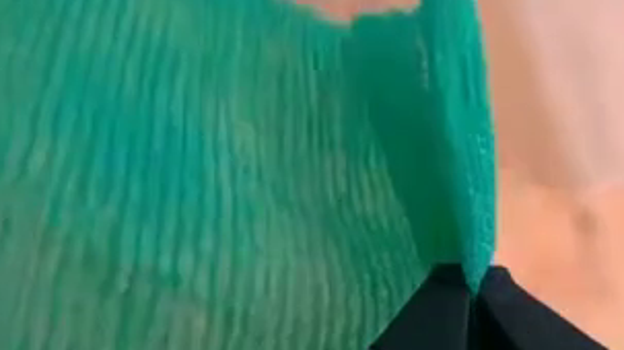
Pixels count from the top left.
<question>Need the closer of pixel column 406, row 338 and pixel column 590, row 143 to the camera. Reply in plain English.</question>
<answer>I'd say pixel column 406, row 338.</answer>
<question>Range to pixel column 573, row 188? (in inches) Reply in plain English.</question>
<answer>Close to 18 inches.</answer>
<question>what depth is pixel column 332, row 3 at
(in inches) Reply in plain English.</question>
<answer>Maybe 18 inches.</answer>
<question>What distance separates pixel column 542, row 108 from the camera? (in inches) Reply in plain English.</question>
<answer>Its depth is about 19 inches.</answer>
